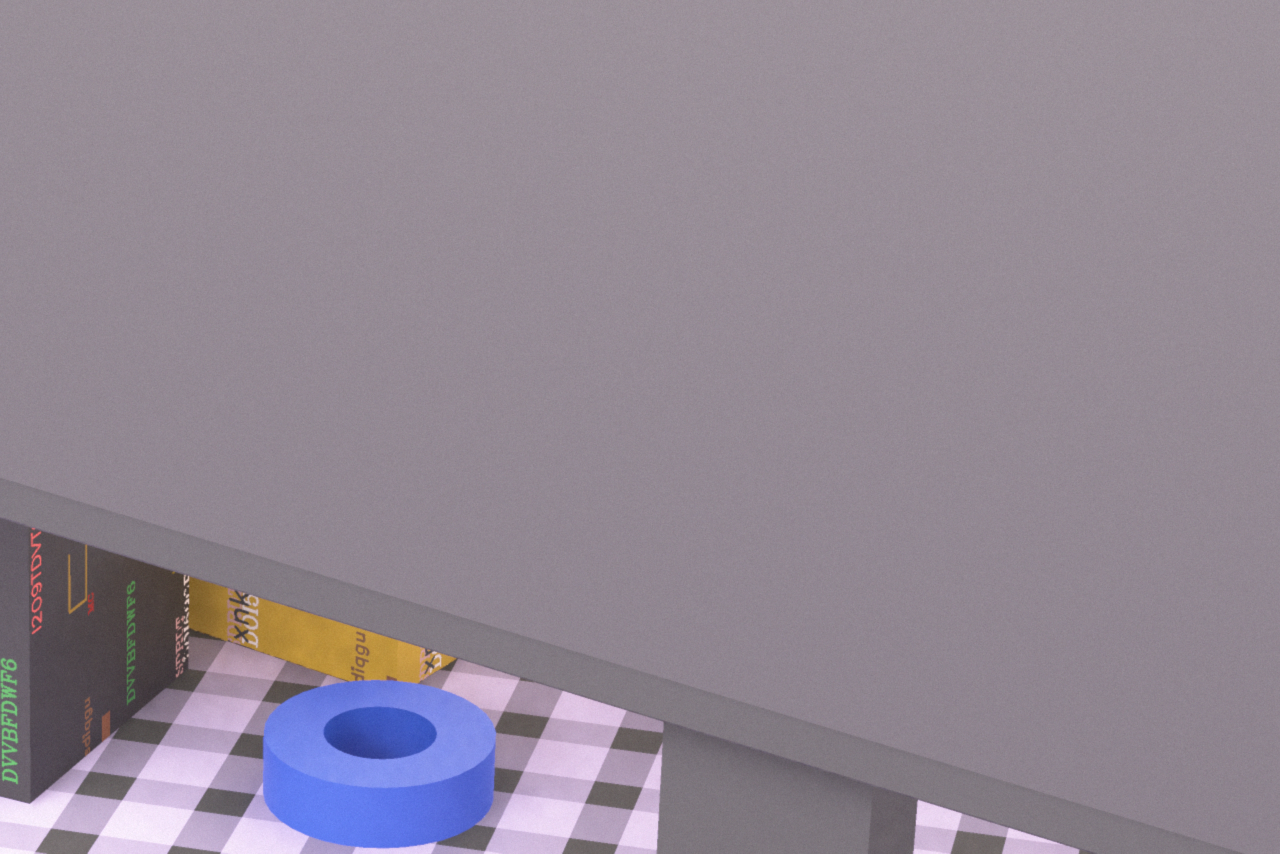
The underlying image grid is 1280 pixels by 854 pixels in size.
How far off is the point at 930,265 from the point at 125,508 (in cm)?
24.0

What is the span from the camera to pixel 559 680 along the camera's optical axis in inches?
41.22

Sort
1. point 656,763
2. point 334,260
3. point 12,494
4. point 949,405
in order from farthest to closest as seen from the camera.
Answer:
point 656,763
point 12,494
point 334,260
point 949,405

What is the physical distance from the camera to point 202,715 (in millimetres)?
1311

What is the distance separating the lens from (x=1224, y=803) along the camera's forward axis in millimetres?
965

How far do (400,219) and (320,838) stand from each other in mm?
275

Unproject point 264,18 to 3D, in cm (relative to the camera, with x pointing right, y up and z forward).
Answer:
(-8.6, 9.3, 102.6)

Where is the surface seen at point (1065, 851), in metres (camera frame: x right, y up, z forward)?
(0.119, -0.119, 1.260)

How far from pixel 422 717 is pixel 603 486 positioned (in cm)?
26.9

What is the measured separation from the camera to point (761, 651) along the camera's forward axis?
3.327 ft

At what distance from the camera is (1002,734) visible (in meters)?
0.988

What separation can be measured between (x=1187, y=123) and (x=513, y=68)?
162 millimetres

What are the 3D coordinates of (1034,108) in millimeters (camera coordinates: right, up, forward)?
(82, 66, 933)

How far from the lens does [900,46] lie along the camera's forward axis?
944 mm

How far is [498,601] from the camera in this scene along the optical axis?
104.8 cm

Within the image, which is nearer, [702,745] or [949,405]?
[949,405]

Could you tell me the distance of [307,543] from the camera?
3.515 feet

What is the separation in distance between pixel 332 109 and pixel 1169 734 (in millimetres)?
238

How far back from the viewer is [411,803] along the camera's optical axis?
123.9 centimetres

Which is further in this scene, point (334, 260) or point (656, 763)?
point (656, 763)

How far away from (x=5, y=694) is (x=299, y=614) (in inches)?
4.67

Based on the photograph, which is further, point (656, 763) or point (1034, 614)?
point (656, 763)

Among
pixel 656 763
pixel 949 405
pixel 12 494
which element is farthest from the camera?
pixel 656 763
